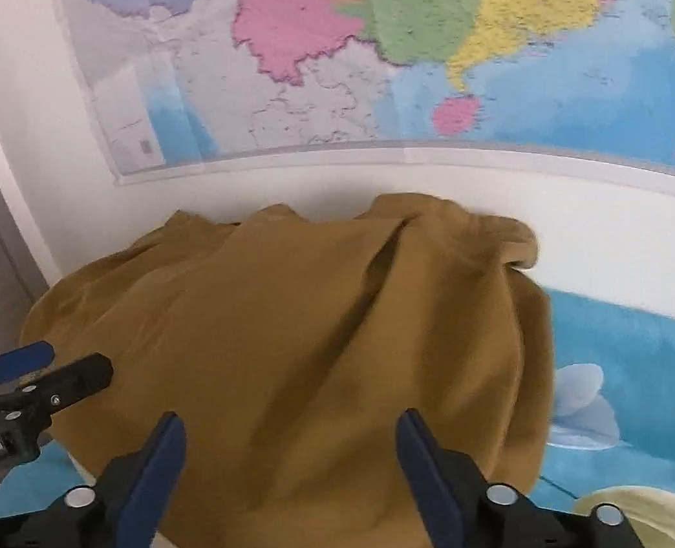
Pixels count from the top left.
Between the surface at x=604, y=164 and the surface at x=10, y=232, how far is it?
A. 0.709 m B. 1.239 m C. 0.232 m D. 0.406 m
B
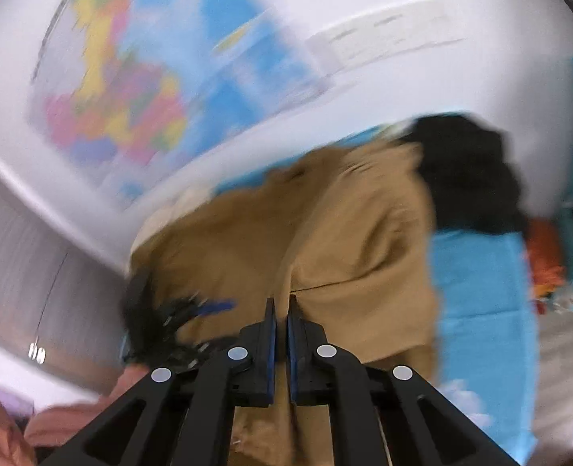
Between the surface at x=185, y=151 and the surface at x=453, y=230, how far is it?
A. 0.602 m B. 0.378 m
A
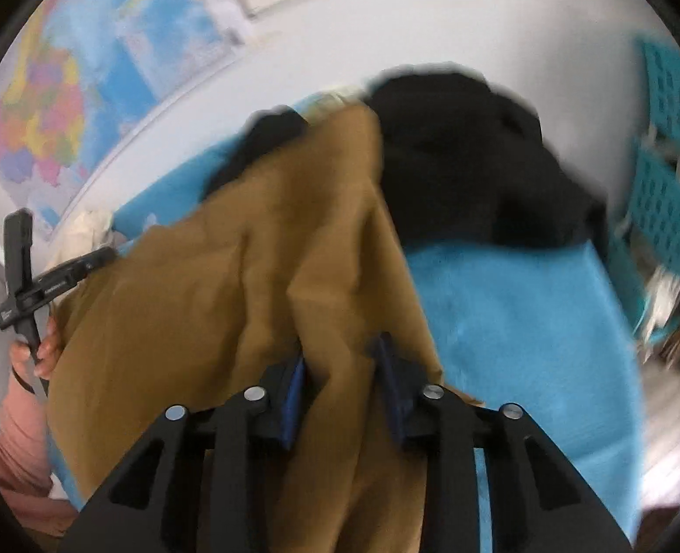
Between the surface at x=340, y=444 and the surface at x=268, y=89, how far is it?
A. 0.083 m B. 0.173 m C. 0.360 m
C
